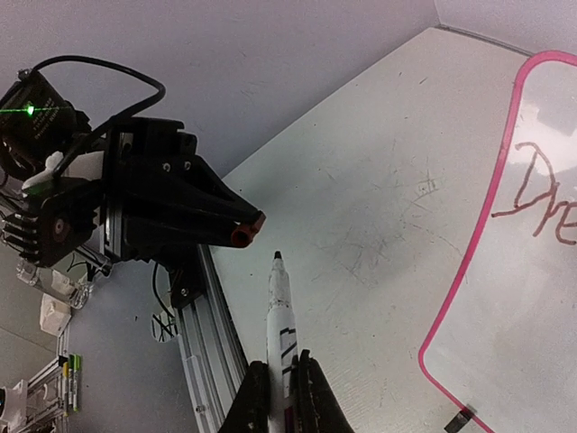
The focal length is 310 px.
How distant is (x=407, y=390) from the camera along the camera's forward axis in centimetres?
27.1

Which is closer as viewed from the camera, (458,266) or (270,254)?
(458,266)

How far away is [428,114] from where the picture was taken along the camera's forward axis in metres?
0.462

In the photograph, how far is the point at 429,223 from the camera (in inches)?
14.32

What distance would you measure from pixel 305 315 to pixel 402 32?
0.671 m

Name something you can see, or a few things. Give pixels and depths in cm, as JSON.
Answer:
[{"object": "cap", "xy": [244, 233], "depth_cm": 17.6}, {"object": "marker", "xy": [280, 311], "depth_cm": 10.6}]

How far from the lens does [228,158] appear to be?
667 mm

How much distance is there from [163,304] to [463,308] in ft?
1.613

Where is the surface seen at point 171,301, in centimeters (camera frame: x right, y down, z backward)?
(-19.2, 14.5, -50.5)

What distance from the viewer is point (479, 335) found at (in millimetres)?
191

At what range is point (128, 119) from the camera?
17.5 cm

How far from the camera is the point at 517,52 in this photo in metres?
0.423

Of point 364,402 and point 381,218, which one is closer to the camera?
point 364,402

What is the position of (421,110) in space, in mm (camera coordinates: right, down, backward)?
(238, -184, -475)

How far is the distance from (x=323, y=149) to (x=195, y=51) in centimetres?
30.5

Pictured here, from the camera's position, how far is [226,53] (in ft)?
1.757

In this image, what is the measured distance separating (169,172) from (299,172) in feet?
1.264
